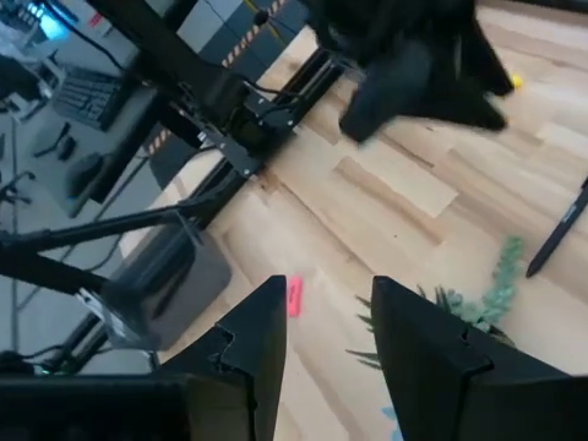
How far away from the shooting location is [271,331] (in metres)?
0.075

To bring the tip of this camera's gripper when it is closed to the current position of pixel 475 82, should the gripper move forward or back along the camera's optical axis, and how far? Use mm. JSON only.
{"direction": "forward", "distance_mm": 177}

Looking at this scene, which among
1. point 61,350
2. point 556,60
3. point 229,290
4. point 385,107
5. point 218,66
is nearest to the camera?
point 385,107

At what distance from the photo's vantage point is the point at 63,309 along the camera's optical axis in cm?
258.8

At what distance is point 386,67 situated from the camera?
212mm

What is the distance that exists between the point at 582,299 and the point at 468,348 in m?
0.365

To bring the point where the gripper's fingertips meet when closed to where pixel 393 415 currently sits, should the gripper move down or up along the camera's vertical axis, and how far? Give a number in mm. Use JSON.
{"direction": "down", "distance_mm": 176}

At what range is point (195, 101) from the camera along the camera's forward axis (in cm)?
55.5

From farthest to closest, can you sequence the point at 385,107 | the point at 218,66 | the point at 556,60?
the point at 218,66, the point at 556,60, the point at 385,107

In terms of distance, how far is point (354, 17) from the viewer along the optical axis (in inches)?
9.26

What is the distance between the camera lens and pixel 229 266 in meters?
0.614

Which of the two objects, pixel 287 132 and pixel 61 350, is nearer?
pixel 287 132

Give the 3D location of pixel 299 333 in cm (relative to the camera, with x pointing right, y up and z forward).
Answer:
(0.7, -14.2, 49.8)

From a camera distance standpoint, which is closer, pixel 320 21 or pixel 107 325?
pixel 320 21

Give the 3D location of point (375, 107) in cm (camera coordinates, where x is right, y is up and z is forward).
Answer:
(4.2, 5.9, 20.7)

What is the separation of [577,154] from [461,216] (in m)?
0.127

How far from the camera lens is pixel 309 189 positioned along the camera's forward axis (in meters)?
0.595

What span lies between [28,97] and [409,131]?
3.742 meters

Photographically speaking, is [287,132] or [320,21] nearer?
[320,21]

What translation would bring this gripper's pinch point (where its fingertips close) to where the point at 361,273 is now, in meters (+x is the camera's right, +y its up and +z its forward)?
(0.072, -0.046, 0.376)

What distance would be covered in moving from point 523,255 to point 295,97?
441mm

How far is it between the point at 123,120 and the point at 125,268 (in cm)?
41.1

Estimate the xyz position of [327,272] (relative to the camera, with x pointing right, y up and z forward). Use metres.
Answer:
(0.044, -0.067, 0.513)

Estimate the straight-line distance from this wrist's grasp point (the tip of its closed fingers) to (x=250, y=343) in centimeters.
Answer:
4.5

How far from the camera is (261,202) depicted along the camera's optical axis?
64.2cm

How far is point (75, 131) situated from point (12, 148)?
12.065 feet

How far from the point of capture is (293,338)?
500 millimetres
